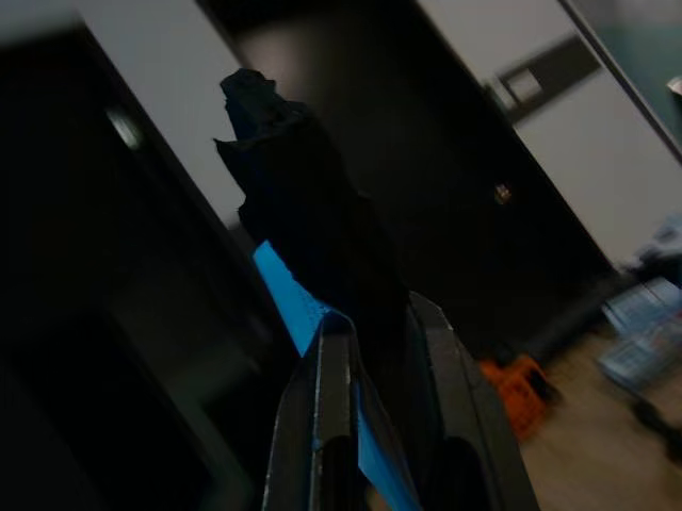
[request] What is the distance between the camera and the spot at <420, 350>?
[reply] 8.6 centimeters
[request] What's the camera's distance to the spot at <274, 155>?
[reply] 8.5 centimeters
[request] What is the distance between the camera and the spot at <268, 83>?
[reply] 10.3 centimeters
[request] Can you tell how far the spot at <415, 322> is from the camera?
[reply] 9.1 centimeters
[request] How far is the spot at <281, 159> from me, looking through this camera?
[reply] 8.6 centimeters
